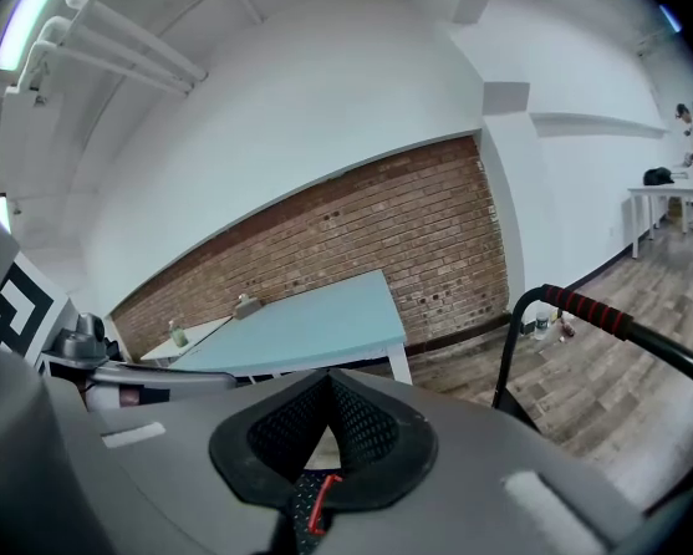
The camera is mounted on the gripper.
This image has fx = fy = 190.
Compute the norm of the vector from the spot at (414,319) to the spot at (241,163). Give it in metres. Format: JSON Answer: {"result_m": 1.618}
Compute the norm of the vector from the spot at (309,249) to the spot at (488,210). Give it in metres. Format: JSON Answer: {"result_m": 1.265}
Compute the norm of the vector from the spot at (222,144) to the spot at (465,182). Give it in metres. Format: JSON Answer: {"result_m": 1.691}
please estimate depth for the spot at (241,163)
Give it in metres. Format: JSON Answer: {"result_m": 1.015}
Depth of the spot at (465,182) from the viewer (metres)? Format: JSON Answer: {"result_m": 1.059}
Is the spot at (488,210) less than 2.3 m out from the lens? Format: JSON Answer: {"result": true}
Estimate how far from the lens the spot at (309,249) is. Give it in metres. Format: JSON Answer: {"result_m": 1.250}
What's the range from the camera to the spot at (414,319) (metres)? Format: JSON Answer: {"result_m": 1.311}
